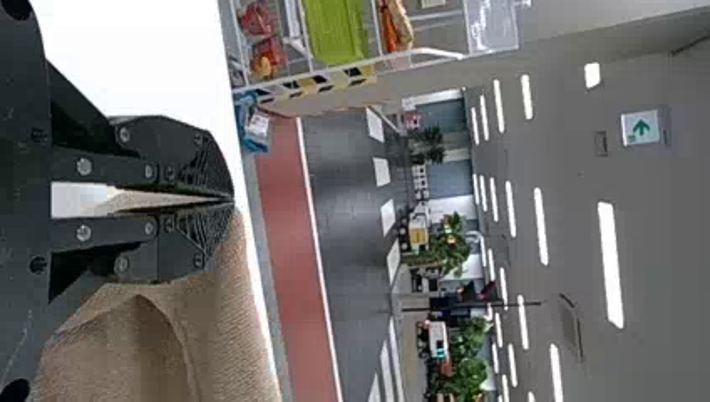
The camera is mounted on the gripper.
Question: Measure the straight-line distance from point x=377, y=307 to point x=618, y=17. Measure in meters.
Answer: about 4.511 meters

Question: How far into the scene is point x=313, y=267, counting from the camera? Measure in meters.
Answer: about 3.027 meters

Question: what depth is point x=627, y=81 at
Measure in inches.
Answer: about 117.6 inches

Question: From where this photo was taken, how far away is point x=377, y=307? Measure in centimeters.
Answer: about 538.0 centimeters

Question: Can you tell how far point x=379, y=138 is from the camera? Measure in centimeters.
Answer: about 770.0 centimeters

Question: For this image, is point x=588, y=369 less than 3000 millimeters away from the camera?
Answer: no

